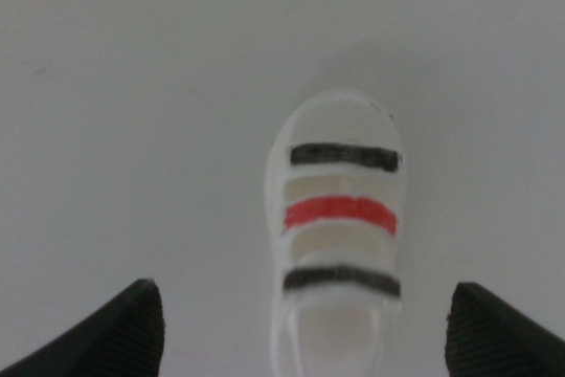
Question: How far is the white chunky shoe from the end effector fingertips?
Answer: about 6 centimeters

